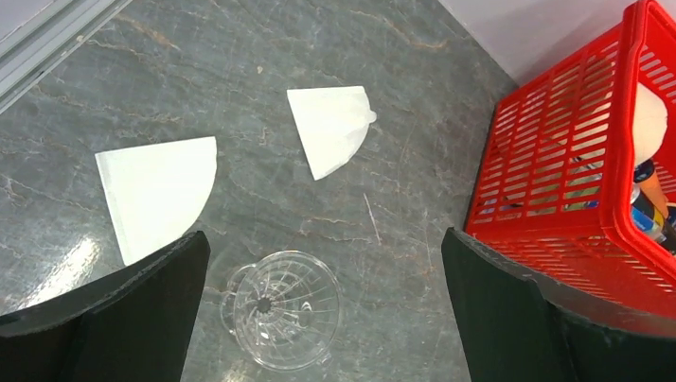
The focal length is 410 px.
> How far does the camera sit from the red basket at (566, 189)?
Roughly 451 mm.
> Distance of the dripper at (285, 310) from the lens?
Roughly 451 mm from the viewpoint.
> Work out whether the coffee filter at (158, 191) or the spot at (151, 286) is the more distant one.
The coffee filter at (158, 191), I'd say.
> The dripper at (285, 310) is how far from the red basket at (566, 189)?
I'd say 337 mm.
